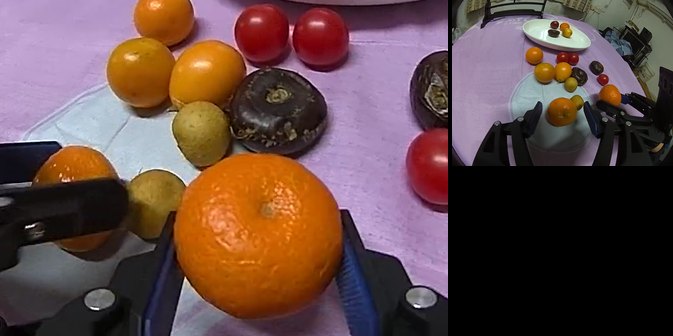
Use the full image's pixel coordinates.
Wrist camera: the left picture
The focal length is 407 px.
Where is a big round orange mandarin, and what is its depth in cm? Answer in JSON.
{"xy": [257, 237], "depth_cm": 9.1}
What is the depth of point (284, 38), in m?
0.21
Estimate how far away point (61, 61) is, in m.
0.26
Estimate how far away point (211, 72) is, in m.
0.18
